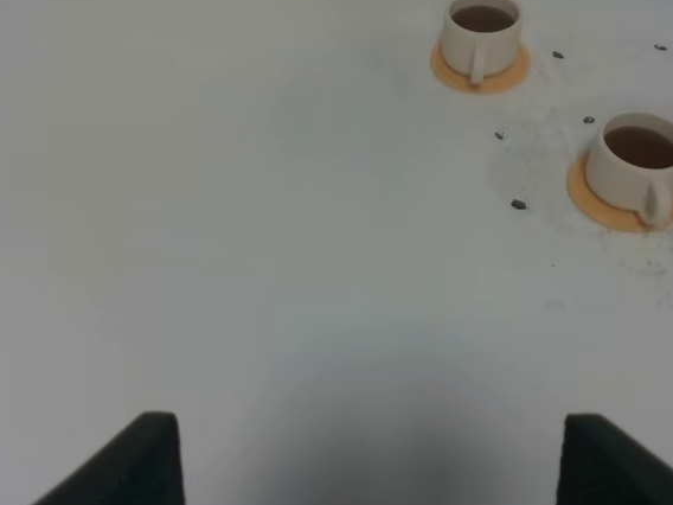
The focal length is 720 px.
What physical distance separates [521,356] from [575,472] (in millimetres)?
277

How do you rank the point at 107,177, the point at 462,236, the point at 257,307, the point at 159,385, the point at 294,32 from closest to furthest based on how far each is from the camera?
1. the point at 159,385
2. the point at 257,307
3. the point at 462,236
4. the point at 107,177
5. the point at 294,32

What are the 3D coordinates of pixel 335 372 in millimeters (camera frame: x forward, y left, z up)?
(380, 0, -64)

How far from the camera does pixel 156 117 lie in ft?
1.635

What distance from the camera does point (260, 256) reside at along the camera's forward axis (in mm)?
426

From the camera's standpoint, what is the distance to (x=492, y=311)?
15.74 inches

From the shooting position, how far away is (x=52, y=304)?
0.411m

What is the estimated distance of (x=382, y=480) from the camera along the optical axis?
345mm

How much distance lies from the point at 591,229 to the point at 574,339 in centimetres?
7.9

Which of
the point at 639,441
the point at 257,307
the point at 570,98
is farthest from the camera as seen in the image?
the point at 570,98

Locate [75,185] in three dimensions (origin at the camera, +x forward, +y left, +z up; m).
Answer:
(0.463, 0.165, 0.042)

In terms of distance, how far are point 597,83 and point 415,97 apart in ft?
0.426

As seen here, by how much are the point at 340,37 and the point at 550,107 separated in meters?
0.165

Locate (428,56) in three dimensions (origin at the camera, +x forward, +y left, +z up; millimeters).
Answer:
(531, -68, 144)

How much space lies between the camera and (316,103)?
503mm

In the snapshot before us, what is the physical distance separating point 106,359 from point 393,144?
22.6 centimetres

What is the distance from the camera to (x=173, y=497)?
116mm

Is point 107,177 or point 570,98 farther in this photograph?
point 570,98

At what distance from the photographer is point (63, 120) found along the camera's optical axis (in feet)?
1.635

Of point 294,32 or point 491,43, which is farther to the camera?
point 294,32

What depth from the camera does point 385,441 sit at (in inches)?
14.06

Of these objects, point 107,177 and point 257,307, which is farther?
point 107,177

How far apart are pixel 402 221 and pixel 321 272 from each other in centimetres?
6.2
